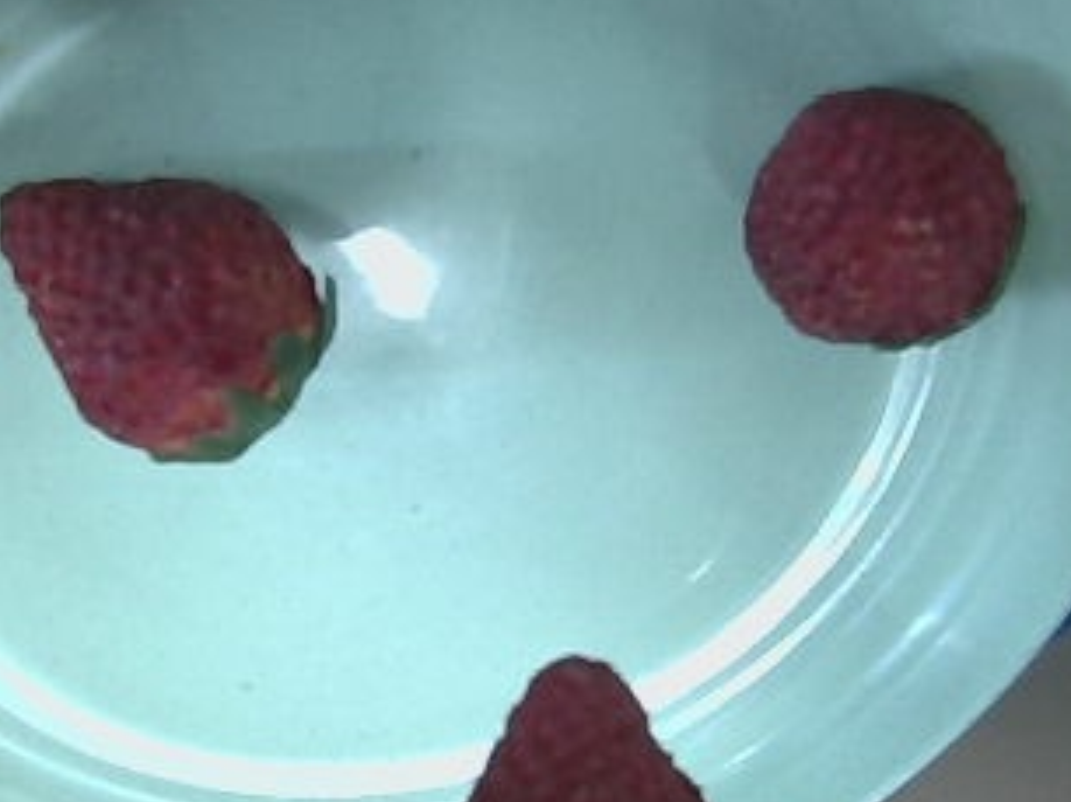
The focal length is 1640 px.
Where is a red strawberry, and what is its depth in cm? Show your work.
Position in the image: (176, 302)
Edge pixels: (33, 318), (330, 318)
Apparent size = 330 - 33 = 297 px
Physical size ≈ 3.3 cm
Depth = focal length · physical size / apparent size = 1640 · 3.3 / 297 = 18.2 cm
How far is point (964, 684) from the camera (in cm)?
25.2
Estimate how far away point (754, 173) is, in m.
0.205
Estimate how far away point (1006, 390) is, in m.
0.227
